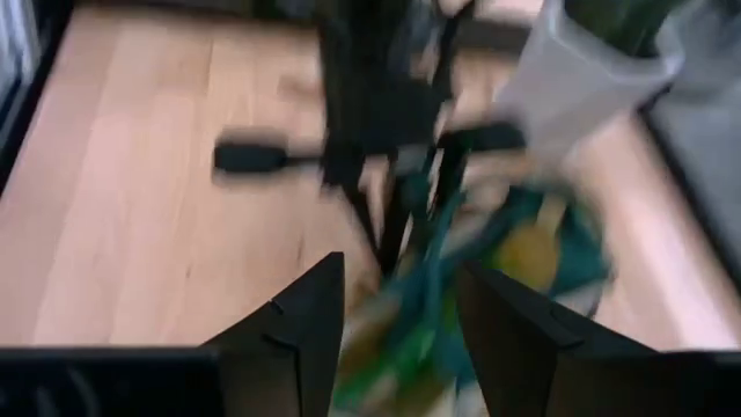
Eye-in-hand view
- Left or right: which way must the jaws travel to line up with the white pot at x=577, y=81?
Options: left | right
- right
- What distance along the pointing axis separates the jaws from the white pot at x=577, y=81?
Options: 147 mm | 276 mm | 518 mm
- 276 mm
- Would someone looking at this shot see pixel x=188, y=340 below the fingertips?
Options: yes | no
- yes
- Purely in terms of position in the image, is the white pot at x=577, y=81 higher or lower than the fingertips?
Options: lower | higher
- higher
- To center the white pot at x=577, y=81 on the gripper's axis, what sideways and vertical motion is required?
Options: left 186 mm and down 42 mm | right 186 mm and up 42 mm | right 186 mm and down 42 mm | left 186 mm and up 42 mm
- right 186 mm and up 42 mm
